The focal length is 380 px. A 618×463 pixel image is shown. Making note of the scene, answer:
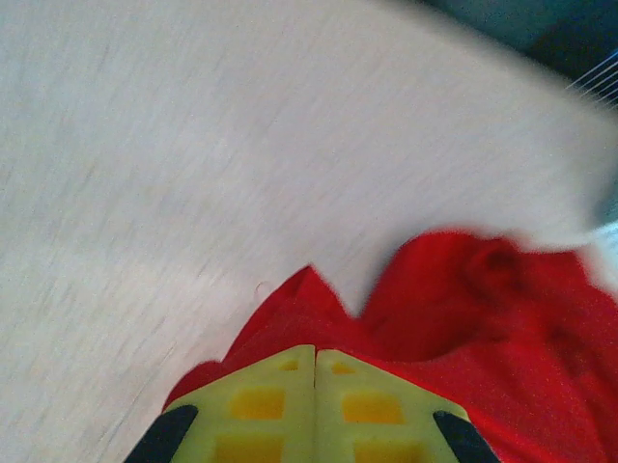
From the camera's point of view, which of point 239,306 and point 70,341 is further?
point 239,306

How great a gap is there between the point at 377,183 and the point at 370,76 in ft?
0.464

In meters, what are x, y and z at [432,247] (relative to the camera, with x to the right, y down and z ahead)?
(0.115, 0.015, 0.351)

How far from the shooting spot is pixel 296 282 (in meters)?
0.302

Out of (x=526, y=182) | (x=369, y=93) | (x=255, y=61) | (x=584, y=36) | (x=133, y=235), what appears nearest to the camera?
(x=133, y=235)

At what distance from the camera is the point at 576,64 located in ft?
1.912

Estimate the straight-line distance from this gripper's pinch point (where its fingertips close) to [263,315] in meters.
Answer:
0.196

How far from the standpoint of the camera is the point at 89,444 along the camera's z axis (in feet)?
0.705

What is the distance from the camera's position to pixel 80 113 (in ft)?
0.919

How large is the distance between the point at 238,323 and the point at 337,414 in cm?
22.1

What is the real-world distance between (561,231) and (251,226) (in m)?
0.409

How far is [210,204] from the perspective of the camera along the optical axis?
29.7 centimetres

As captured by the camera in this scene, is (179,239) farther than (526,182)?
No

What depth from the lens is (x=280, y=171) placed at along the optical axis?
13.18 inches

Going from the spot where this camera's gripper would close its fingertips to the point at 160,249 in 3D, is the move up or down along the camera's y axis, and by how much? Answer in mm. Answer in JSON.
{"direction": "up", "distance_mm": 21}

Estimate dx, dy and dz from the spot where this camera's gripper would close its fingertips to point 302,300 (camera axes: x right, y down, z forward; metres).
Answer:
(-0.006, 0.019, 0.196)

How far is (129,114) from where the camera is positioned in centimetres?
29.6

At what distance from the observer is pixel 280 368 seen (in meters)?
0.079

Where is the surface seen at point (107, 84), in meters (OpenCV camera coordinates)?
(-0.160, -0.117, 0.297)

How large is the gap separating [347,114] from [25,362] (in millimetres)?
336

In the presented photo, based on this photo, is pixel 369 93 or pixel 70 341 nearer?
pixel 70 341

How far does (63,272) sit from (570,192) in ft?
1.960

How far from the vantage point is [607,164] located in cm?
59.2

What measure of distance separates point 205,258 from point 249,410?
0.717 feet

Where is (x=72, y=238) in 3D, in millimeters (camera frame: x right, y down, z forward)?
(-158, 5, 249)

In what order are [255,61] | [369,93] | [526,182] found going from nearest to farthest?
[255,61] < [369,93] < [526,182]

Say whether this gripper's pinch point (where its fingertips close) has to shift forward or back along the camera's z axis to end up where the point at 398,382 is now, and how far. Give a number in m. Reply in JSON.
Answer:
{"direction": "back", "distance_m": 0.021}
